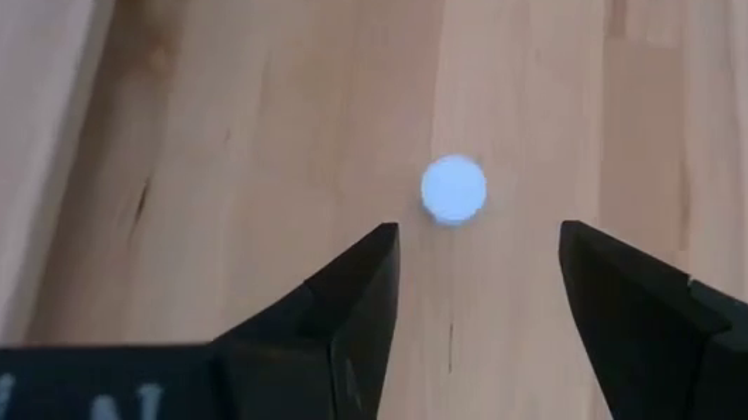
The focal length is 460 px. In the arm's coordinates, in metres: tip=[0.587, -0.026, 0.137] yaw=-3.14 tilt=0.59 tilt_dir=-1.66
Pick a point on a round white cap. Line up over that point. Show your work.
Round white cap: at (453, 185)
Spot straight below the gripper: (442, 259)
Error right in the image ≈ 0.000 m
Error up in the image ≈ 0.028 m
Image right, in the arm's axes = (cos(yaw), sin(yaw)) = (cos(-3.14), sin(-3.14)) = (-1.000, -0.002)
Image up, in the arm's axes = (-sin(yaw), cos(yaw)) = (0.002, -1.000)
Move = error right × image right + error up × image up = 0.000 × (-1.000, -0.002) + 0.028 × (0.002, -1.000) = (0.000, -0.028) m
Target = tip + move = (0.587, -0.026) + (0.000, -0.028) = (0.587, -0.054) m
Length of the move = √(0.000² + (-0.028)²) = 0.028 m
Lined up to begin with (within 0.02 m)? 0.028 ≥ 0.02, so no
